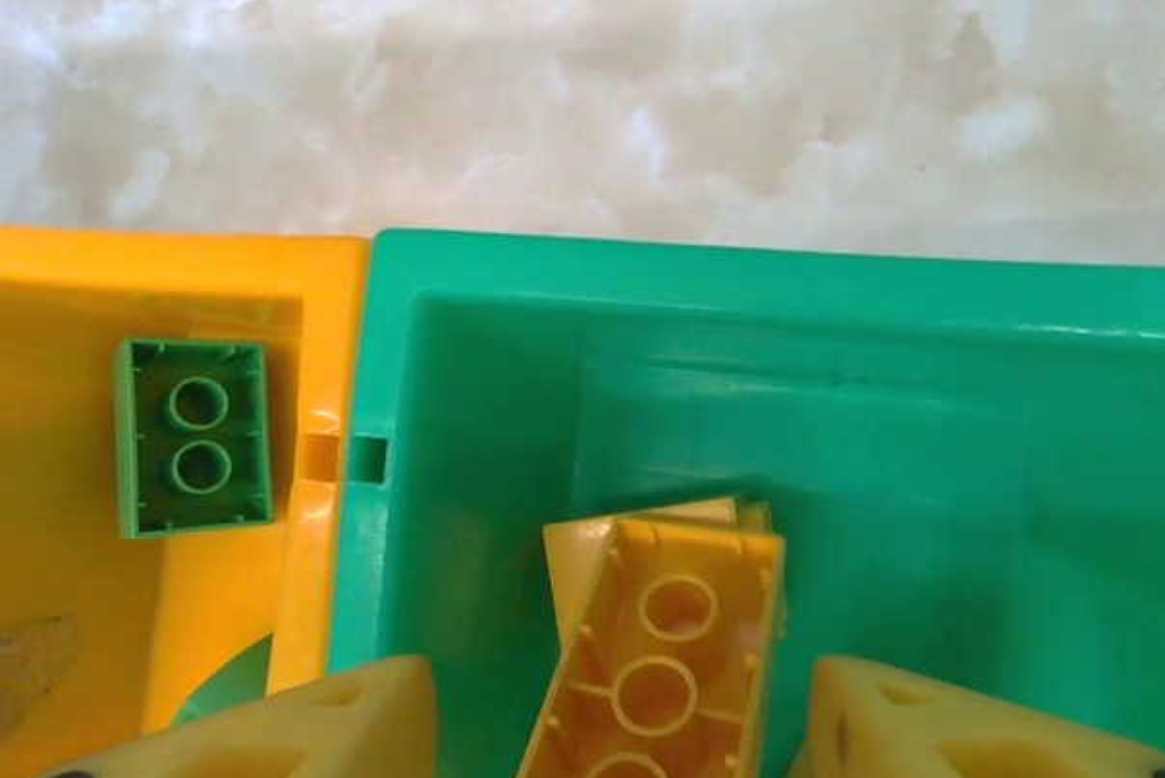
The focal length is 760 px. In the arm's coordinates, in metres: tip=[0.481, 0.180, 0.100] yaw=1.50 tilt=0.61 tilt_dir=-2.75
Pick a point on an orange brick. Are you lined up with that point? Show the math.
Orange brick: pixel (647, 701)
Spot straight below the gripper: (668, 650)
Offset right in the picture ~ -0.003 m
Offset up in the picture ~ -0.008 m
Picture right, in the arm's axes = (cos(yaw), sin(yaw)) = (cos(1.50), sin(1.50)) = (0.071, 0.997)
Picture up, in the arm's axes = (-sin(yaw), cos(yaw)) = (-0.997, 0.071)
Move = offset right * picture right + offset up * picture up = -0.003 * (0.071, 0.997) + (-0.008) * (-0.997, 0.071) = (0.008, -0.004) m
Goal = tip + move = (0.481, 0.180) + (0.008, -0.004) = (0.489, 0.176) m
Length of the move = sqrt(0.008**2 + (-0.004)**2) = 0.009 m
Lined up (within 0.02 m)? 0.009 < 0.02, so yes
